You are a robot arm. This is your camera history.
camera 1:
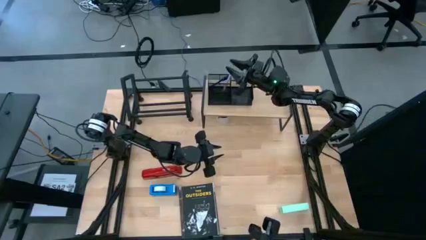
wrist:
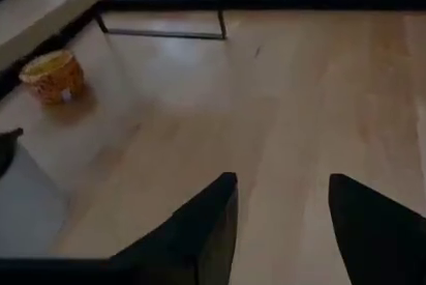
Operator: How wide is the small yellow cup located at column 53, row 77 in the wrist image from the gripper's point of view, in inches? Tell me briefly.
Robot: Somewhere near 2.3 inches.
